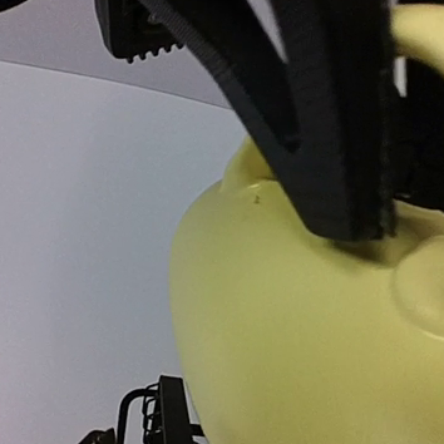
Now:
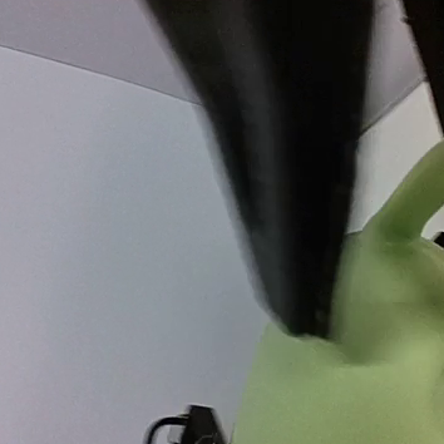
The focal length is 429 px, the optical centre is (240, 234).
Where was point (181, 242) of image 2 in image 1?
[173, 230]
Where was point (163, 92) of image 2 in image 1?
[152, 89]
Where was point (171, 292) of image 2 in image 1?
[164, 279]
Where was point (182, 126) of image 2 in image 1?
[171, 119]
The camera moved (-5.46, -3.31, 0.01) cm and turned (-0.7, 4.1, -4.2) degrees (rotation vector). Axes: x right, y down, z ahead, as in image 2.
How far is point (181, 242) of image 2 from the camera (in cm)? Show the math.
Match in image 1: (173, 230)
Lens distortion: small
With the camera's turn undone = (173, 230) rotated by (0.7, -4.1, 4.2) degrees = (142, 219)
Shift in x = 142 - 181 = -39 px
Pixels from centre = 142 - 240 = -98 px
Depth = (focal length * move right - pixels from centre * move ahead) / shift = (429 * (-5.46) - (-98) * 0.01) / (-39) = (-2342.34 - (-0.98)) / (-39) = -2341.36 / (-39) = 60.0 cm
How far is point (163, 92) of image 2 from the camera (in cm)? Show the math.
Match in image 1: (152, 89)
Lens distortion: too large to triangulate
Depth ≈ 69.6 cm
